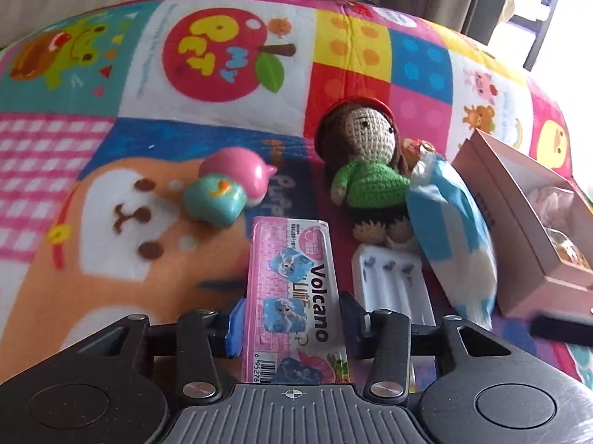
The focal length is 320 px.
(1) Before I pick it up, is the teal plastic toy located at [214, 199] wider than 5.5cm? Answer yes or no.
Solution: No.
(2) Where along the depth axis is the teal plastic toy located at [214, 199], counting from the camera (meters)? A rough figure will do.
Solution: Approximately 0.19m.
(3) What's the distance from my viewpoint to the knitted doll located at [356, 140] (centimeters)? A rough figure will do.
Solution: Its depth is about 24cm.
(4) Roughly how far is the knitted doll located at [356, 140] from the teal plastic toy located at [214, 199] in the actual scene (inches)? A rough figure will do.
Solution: My estimate is 5in.
